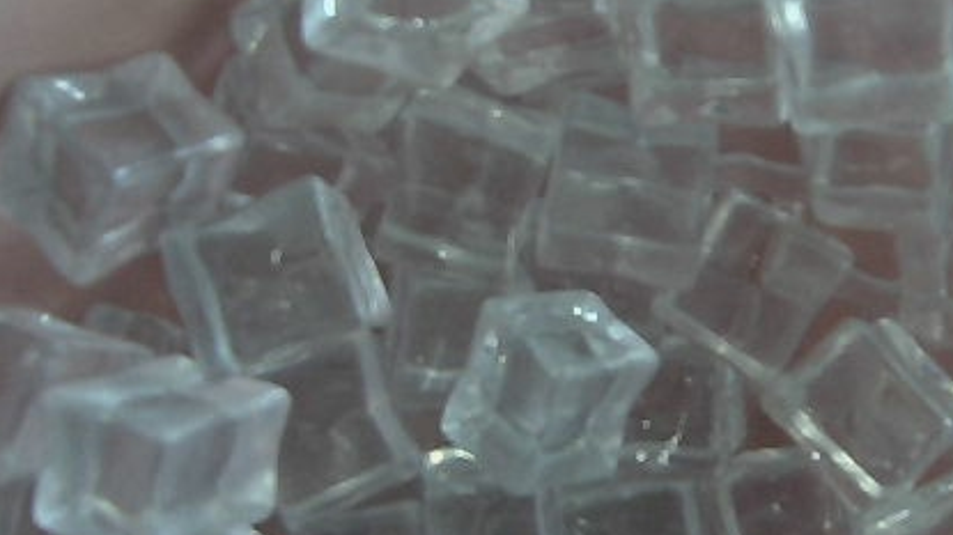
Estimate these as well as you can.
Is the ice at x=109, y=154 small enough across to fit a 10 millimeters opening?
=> no
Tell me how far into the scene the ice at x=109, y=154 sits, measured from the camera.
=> 150 millimeters
